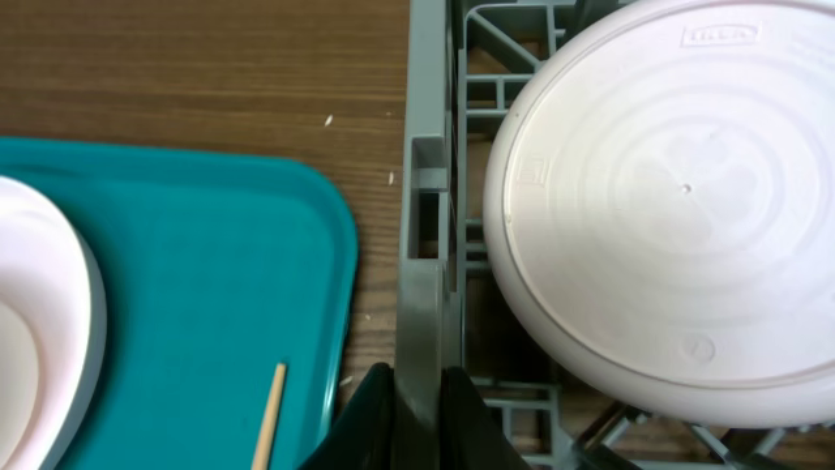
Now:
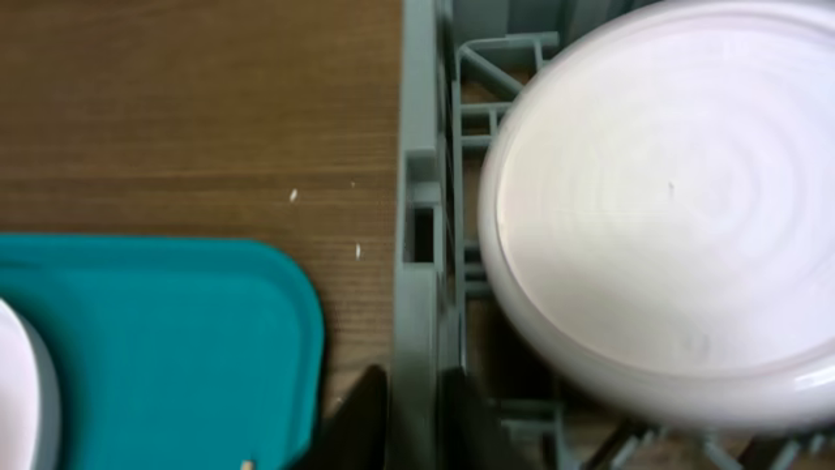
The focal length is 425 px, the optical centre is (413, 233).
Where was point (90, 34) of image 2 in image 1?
out of view
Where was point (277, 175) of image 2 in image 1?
[313, 100]
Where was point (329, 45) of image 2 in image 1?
out of view
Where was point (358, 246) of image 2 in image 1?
[391, 173]
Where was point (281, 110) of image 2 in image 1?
[318, 34]
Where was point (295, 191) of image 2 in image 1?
[330, 117]
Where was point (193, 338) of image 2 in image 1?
[229, 251]
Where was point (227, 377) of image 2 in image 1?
[262, 289]
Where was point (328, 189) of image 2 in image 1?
[363, 117]
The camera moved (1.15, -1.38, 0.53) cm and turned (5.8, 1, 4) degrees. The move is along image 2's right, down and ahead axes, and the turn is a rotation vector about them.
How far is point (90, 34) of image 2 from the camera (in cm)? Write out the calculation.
Same point in image 1: out of view, so can't triangulate
Depth ≈ 30.9 cm
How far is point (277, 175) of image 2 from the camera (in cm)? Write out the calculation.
Same point in image 1: (313, 100)
Lens distortion: small
Without the rotation = (313, 100) rotated by (-5.8, -1, -4) degrees = (300, 153)
Disparity in x = 300 − 277 = 23 px
Pixels from centre = 300 − 413 = -113 px
Depth = (focal length × move right − pixels from centre × move ahead) / disparity = (425 × 1.15 − (-113) × 0.53) / 23 = (488.75 − (-59.89)) / 23 = 548.64 / 23 = 23.9 cm
